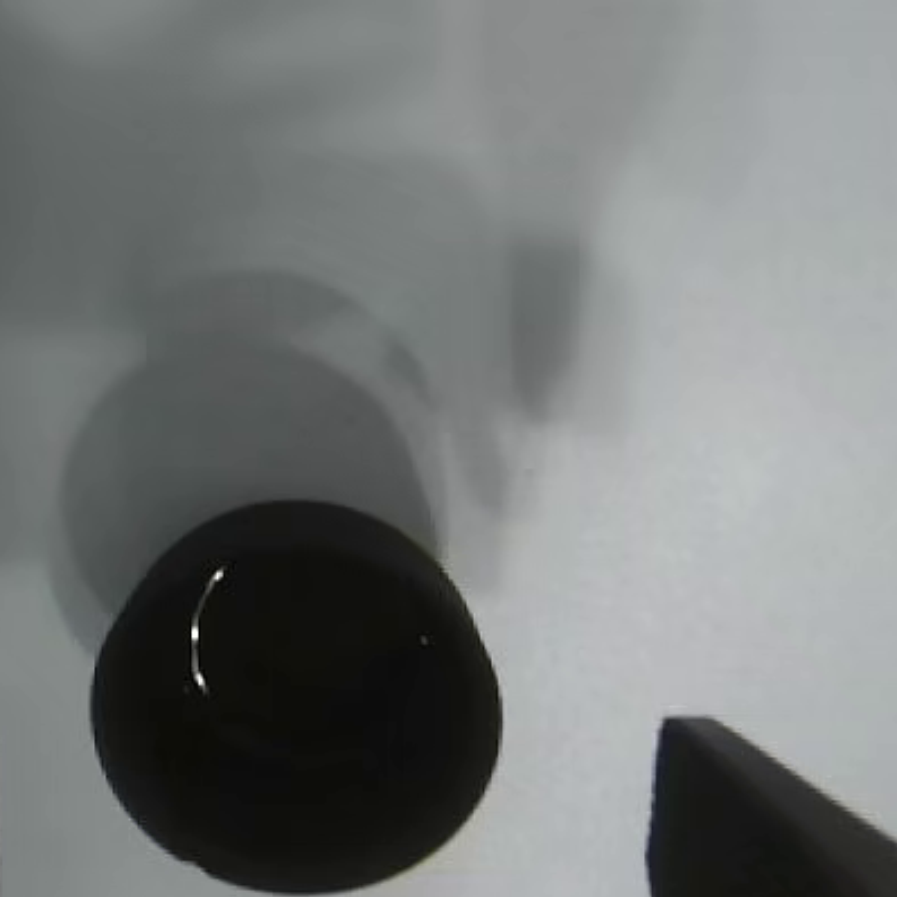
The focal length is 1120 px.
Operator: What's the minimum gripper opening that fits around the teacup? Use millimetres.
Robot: 56 millimetres
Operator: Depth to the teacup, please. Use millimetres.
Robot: 174 millimetres
